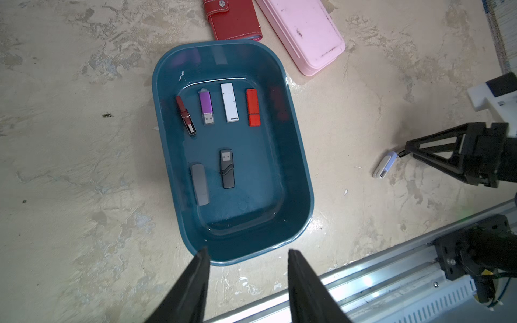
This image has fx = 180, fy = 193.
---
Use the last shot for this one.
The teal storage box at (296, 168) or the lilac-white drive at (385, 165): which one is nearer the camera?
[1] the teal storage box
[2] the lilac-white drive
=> 1
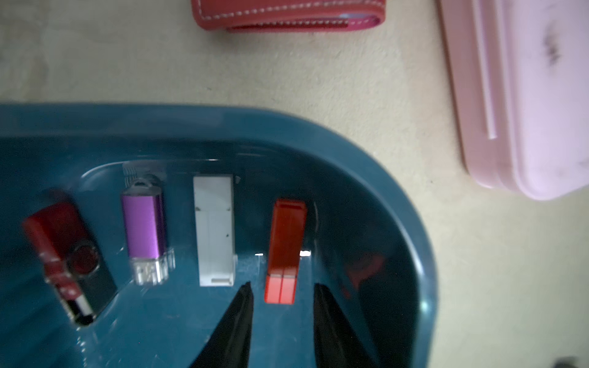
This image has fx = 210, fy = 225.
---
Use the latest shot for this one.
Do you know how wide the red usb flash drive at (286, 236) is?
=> 1.5 cm
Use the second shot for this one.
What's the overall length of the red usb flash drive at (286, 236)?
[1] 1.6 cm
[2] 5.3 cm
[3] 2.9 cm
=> 2
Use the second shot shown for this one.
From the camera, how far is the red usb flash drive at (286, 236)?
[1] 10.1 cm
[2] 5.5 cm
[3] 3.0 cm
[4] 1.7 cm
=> 1
